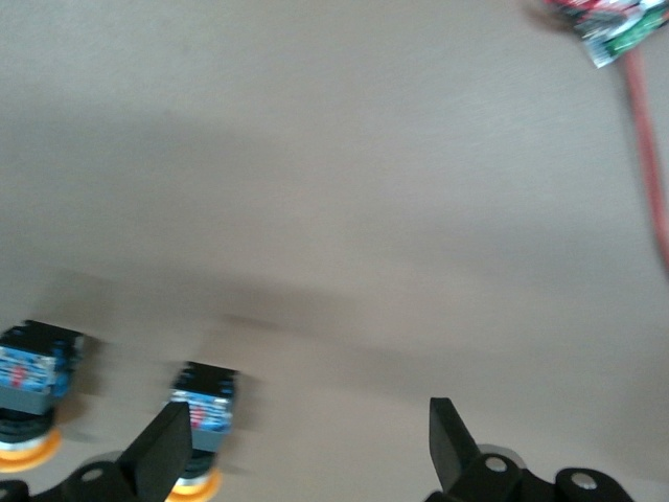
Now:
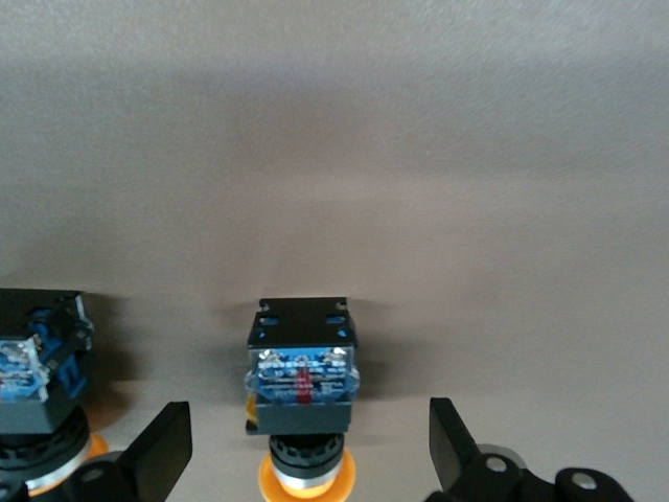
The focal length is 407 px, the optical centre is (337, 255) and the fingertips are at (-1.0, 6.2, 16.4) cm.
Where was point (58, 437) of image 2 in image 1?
[41, 420]
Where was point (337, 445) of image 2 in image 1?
[211, 460]
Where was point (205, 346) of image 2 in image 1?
[145, 382]
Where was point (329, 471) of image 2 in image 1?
[200, 476]
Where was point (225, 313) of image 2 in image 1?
[164, 364]
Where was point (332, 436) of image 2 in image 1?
[210, 453]
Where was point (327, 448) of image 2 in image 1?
[205, 460]
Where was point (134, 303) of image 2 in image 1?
[111, 347]
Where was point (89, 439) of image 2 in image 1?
[51, 428]
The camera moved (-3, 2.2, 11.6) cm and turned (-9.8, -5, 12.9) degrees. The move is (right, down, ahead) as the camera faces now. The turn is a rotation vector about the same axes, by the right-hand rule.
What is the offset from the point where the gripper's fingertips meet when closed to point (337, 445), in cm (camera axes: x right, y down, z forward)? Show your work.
Match in image 1: (211, 460)
Lens distortion: too large to triangulate
Depth by eye ≈ 15.1 cm
Right of the camera = (x - centre x) · depth / focal length = (337 - 337) · 15.1 / 407 = 0.0 cm
Down from the camera = (y - centre y) · depth / focal length = (445 - 255) · 15.1 / 407 = 7.0 cm
From the fingertips = (right, down, depth) - fingertips = (0.0, 7.0, 15.1) - (-1.0, 6.2, 16.4) = (1.0, 0.8, -1.3) cm
Between the fingers? yes
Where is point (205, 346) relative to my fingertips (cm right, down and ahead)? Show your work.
Match in image 1: (145, 382)
Lens distortion: small, but the parallax is too slight for a reliable depth
Depth by eye ≈ 15.6 cm
Right of the camera = (x - centre x) · depth / focal length = (205 - 337) · 15.6 / 407 = -5.1 cm
Down from the camera = (y - centre y) · depth / focal length = (346 - 255) · 15.6 / 407 = 3.5 cm
From the fingertips = (right, down, depth) - fingertips = (-5.1, 3.5, 15.6) - (-1.0, 6.2, 16.4) = (-4.1, -2.7, -0.8) cm
Between the fingers? no
